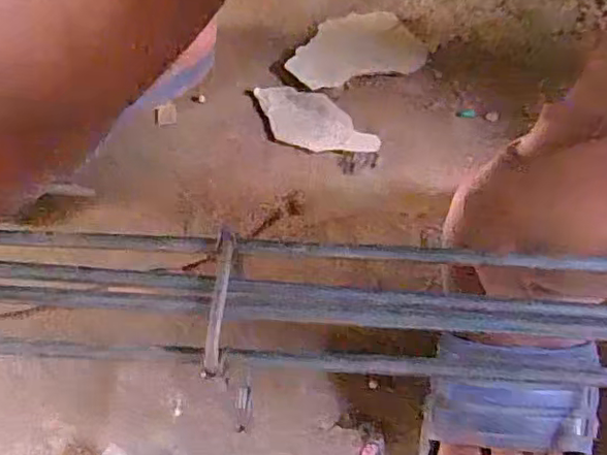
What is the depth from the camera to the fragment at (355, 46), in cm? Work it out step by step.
Edges: (283, 68), (423, 42)
Physical span across the view ≈ 12.8 cm
Apparent span = √((423 - 283)² + (68 - 42)²) = 142 px
Focal length ≈ 610 px
Depth = focal length × physical span / apparent span = 610 × 12.8 / 142 = 55.0 cm
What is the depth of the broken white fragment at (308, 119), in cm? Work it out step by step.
Edges: (259, 110), (377, 136)
Physical span across the view ≈ 10.3 cm
Apparent span = √((377 - 259)² + (136 - 110)²) = 121 px
Depth = focal length × physical span / apparent span = 610 × 10.3 / 121 = 51.9 cm
